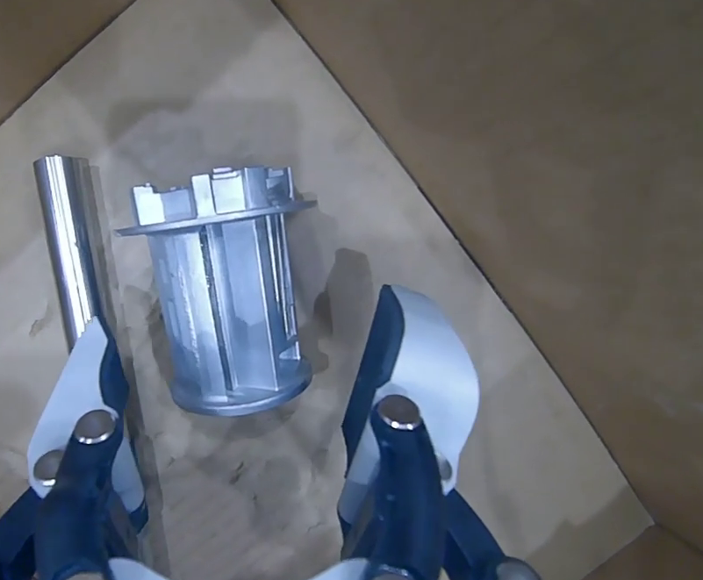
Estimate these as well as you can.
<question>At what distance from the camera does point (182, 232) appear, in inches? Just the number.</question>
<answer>4.3</answer>
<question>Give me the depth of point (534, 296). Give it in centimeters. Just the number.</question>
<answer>15.5</answer>
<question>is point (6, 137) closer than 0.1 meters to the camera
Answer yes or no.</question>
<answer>No.</answer>
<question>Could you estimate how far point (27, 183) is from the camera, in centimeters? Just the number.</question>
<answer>13.9</answer>
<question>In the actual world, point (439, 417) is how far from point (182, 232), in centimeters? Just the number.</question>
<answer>7.7</answer>
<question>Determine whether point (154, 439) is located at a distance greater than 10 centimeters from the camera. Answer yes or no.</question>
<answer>Yes.</answer>
